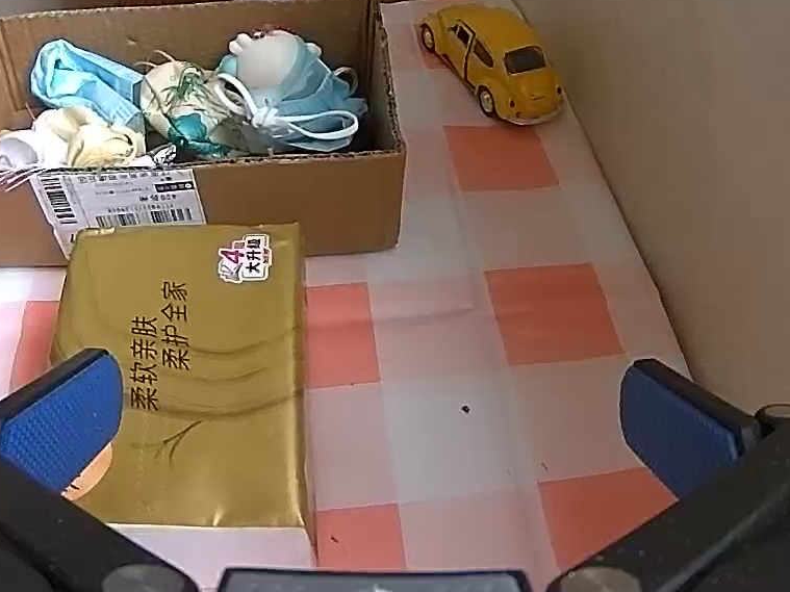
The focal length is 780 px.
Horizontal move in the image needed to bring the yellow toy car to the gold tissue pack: left.
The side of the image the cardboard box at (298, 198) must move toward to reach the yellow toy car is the right.
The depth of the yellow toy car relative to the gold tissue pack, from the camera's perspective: farther.
